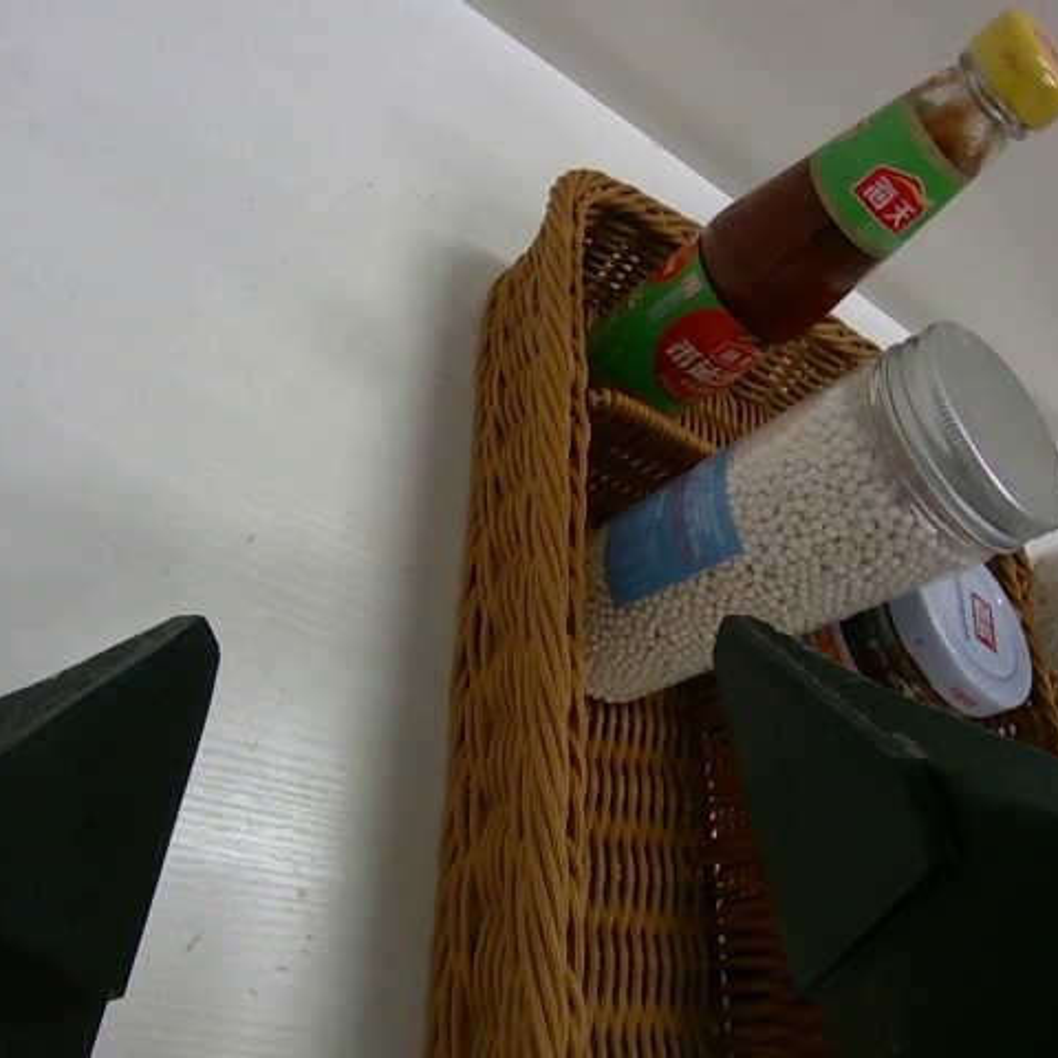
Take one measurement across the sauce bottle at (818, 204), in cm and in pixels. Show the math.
Real size ≈ 4.3 cm
Edges: (789, 167), (870, 271)
Apparent size = √((870 − 789)² + (271 − 167)²) = 132 px
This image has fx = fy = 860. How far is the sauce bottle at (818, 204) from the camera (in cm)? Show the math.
Depth = focal length × real size ÷ apparent size = 860 × 4.3 ÷ 132 = 28.0 cm
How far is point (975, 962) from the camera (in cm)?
7.0
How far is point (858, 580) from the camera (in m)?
0.219
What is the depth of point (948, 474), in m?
0.194
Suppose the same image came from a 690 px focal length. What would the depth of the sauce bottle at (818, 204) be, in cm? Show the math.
Depth = focal length × real size ÷ apparent size = 690 × 4.3 ÷ 132 = 22.5 cm
